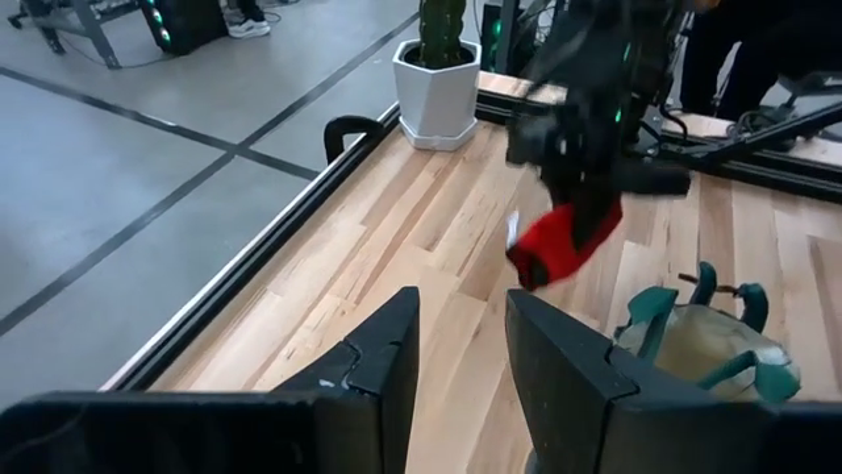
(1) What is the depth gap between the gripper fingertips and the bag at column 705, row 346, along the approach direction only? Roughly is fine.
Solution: 16cm
